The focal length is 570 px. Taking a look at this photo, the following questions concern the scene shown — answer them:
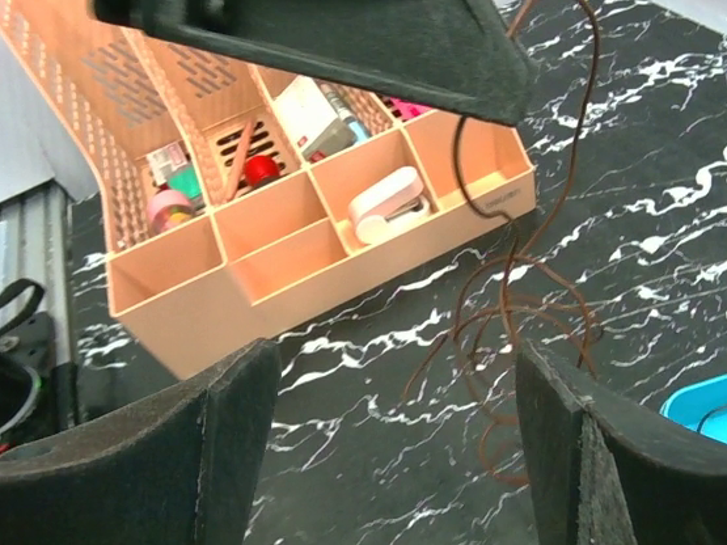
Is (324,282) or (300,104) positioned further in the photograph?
(300,104)

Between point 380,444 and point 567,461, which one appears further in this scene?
point 380,444

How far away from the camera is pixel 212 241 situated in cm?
45.4

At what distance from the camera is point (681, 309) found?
373mm

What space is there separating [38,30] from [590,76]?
53.0 cm

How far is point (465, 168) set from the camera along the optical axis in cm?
49.7

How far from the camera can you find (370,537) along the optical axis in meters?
0.338

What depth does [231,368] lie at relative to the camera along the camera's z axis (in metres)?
0.120

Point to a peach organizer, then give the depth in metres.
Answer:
[299, 252], 0.448 metres

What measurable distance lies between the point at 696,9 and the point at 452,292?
0.457m

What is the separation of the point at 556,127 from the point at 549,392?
48.2cm

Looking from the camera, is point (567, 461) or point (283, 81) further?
point (283, 81)

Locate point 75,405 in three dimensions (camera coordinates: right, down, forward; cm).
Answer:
(-23.1, 10.8, 48.0)

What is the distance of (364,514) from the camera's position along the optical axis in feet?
1.142

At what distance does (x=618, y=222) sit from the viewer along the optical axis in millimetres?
439

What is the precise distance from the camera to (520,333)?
0.399 m

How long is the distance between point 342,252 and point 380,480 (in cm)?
18.2

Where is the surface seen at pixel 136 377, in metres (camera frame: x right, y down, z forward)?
(-0.181, 0.085, 0.475)
